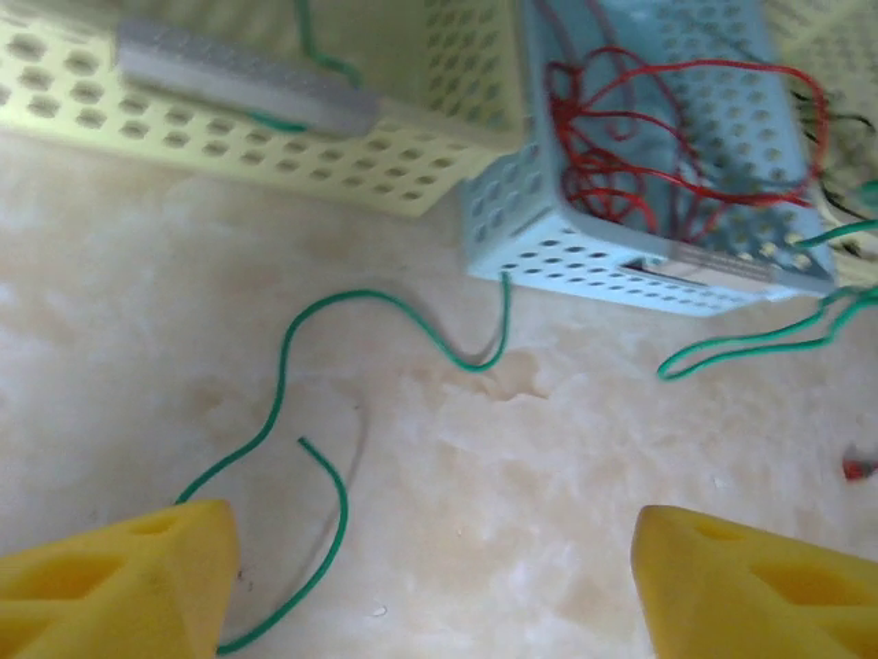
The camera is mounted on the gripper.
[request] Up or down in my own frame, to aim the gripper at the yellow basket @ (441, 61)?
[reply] up
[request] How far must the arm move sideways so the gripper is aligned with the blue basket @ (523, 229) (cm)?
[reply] 3.9 centimeters to the right
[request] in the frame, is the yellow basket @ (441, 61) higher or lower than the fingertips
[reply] higher
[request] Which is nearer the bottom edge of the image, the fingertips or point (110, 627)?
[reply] point (110, 627)
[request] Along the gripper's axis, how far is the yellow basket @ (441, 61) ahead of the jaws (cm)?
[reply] 25.4 centimeters
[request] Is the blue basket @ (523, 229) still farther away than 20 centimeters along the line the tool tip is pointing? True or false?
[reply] false
